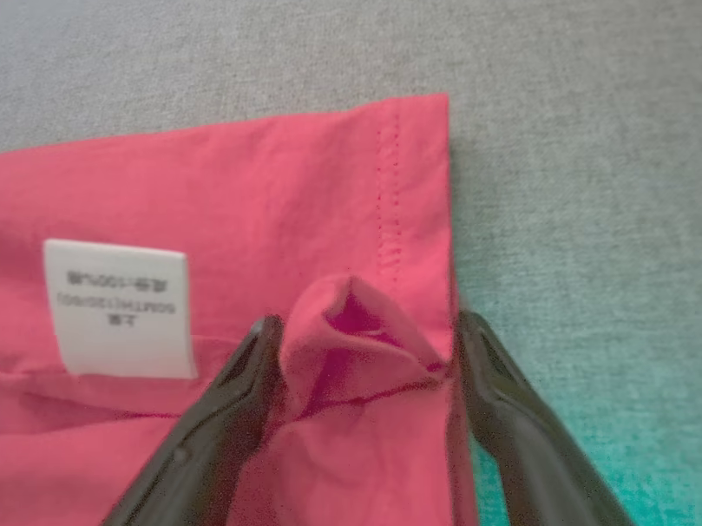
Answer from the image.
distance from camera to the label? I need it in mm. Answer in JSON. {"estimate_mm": 81}
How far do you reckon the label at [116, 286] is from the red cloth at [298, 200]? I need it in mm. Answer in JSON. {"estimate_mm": 45}
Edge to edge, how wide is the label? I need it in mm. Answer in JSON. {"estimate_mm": 27}
